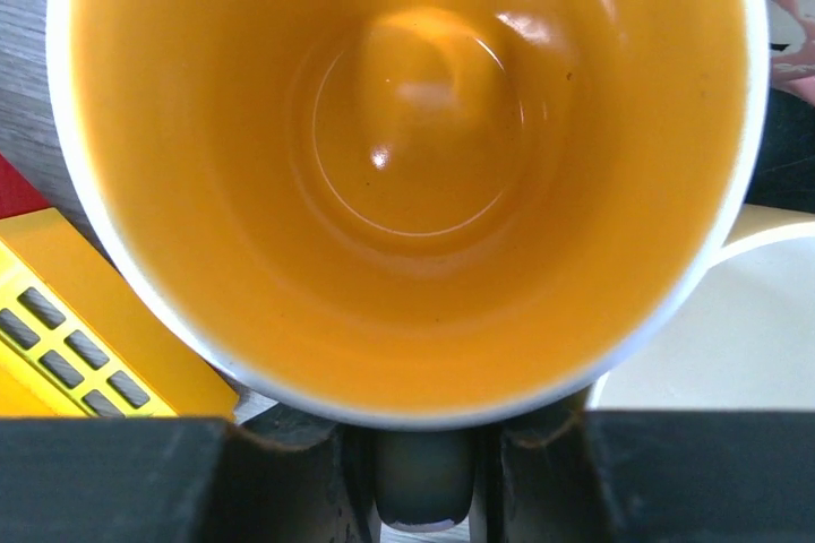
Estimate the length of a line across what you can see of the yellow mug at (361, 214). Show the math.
Actual span ≈ 8.3 cm
Endpoints: (88, 214), (735, 214)
Apparent span = 735 - 88 = 647 px
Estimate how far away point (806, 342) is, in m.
0.123
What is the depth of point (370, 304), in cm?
9.4
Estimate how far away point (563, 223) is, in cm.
10.3
